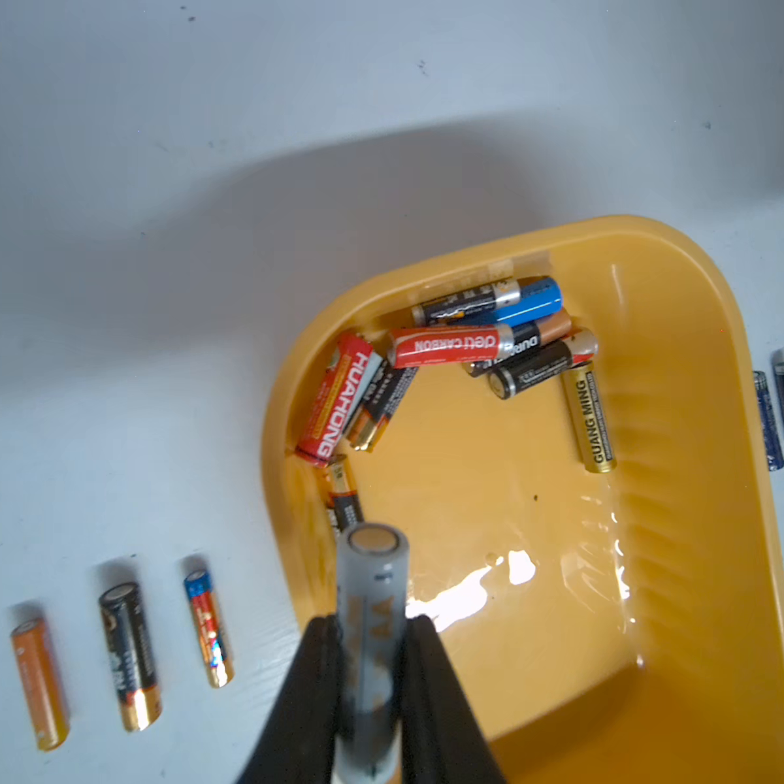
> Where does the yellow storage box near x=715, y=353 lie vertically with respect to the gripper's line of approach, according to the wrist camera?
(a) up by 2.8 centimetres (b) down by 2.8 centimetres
a
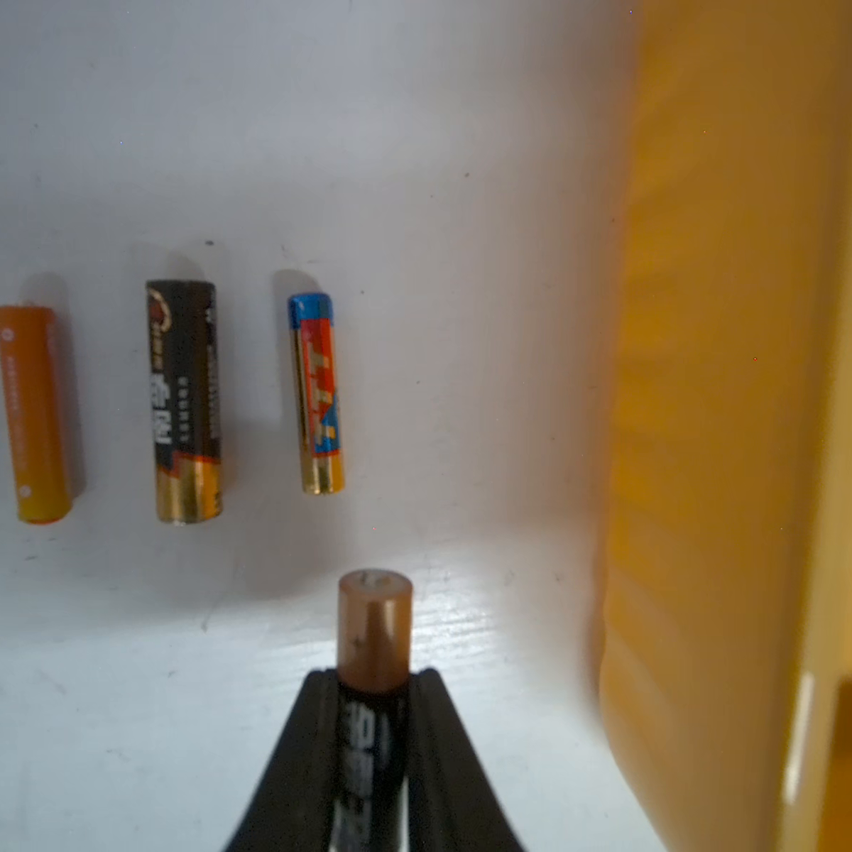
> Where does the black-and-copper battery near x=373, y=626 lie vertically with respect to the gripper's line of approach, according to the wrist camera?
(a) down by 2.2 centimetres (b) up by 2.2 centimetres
b
